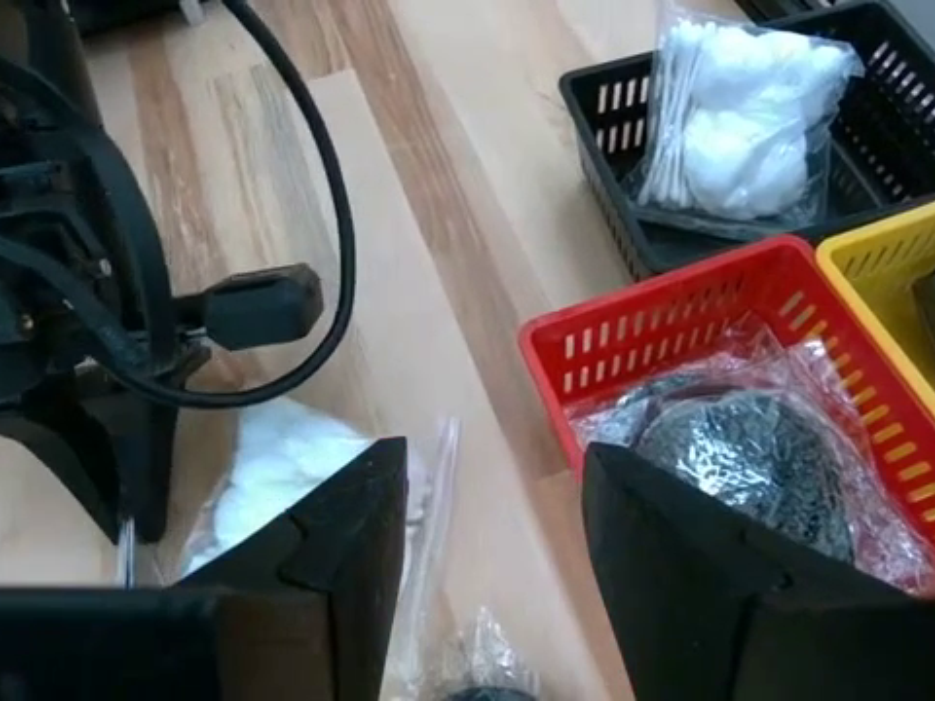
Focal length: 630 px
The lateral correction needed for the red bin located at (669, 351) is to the right.
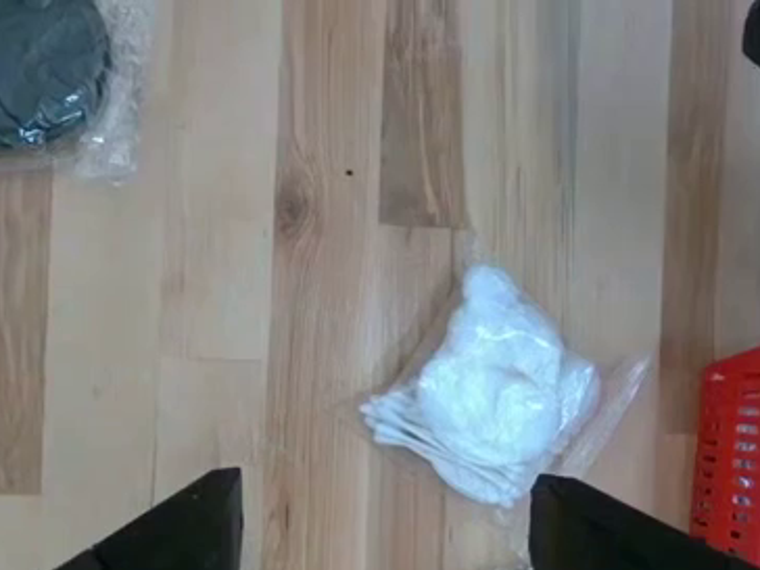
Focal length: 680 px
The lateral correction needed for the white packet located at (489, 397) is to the right.
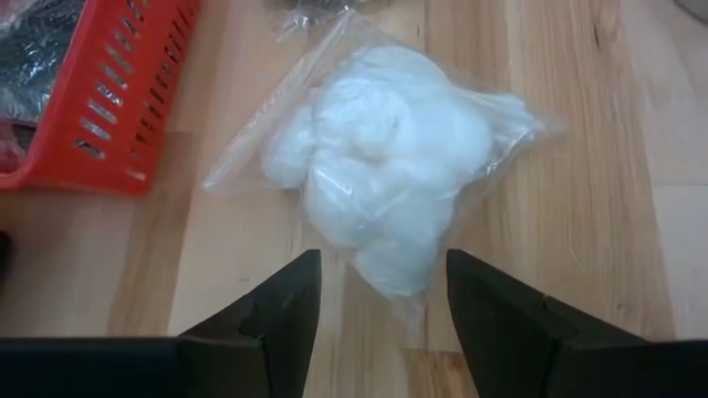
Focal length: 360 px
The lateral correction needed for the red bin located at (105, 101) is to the left.
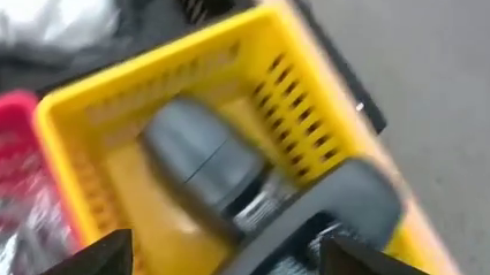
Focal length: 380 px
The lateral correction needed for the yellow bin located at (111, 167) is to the left.
